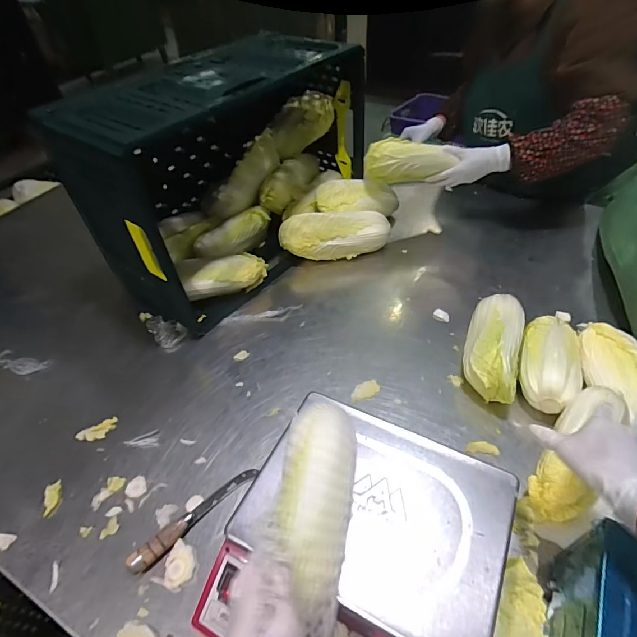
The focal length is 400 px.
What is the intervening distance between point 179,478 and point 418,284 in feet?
1.997

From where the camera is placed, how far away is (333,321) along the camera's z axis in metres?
0.844

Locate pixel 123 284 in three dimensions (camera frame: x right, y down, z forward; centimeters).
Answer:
(-44.0, -7.8, 91.3)

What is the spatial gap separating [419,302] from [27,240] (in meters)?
1.119

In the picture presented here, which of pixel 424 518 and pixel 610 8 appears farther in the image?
pixel 610 8

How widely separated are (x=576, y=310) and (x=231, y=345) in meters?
0.706

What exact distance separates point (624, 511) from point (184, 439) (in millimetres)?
582

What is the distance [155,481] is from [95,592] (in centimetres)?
14.9

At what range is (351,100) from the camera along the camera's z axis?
0.941 meters

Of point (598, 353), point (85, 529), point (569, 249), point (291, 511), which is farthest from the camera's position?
point (569, 249)

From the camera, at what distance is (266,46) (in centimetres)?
88.5

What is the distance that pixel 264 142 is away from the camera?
0.956 m

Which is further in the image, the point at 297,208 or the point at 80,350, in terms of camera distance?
the point at 297,208

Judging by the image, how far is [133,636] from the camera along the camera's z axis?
19.23 inches

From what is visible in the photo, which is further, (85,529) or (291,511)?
(85,529)

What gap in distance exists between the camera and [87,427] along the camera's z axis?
69.9 cm

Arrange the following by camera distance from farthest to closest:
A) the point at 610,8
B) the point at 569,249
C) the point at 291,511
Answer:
the point at 569,249
the point at 610,8
the point at 291,511

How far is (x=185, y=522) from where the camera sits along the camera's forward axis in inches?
22.41

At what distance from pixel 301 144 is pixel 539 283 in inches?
25.64

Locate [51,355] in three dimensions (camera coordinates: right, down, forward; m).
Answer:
(-0.545, 0.076, 0.826)

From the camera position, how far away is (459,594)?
425 millimetres

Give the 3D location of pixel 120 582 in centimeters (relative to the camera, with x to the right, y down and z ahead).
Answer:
(-26.2, 35.1, 53.7)

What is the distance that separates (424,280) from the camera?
90.5cm
